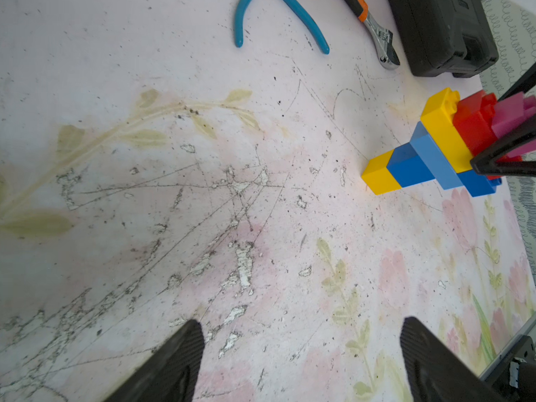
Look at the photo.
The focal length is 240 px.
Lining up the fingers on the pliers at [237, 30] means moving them 62 millimetres left and 119 millimetres up.
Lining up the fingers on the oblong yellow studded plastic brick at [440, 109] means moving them 112 millimetres right and 61 millimetres up.
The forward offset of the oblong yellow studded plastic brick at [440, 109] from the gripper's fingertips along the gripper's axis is 140 millimetres.
